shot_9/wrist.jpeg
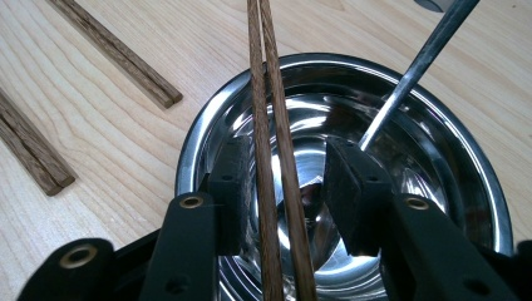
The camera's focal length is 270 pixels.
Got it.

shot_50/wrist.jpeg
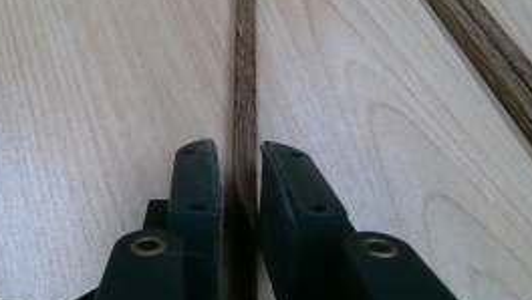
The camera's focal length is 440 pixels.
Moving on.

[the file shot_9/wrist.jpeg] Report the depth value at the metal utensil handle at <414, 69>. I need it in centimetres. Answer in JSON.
{"estimate_cm": 13.4}
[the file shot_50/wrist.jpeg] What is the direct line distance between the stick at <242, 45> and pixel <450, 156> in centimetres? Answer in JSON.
{"estimate_cm": 6.8}
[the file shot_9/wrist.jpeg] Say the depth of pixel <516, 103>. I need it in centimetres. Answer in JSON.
{"estimate_cm": 21.3}
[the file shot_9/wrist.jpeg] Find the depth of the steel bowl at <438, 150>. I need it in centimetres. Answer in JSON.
{"estimate_cm": 13.5}
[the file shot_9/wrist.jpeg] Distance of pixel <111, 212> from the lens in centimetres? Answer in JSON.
{"estimate_cm": 14.5}
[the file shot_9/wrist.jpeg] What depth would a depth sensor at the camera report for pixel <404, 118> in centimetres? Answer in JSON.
{"estimate_cm": 14.1}
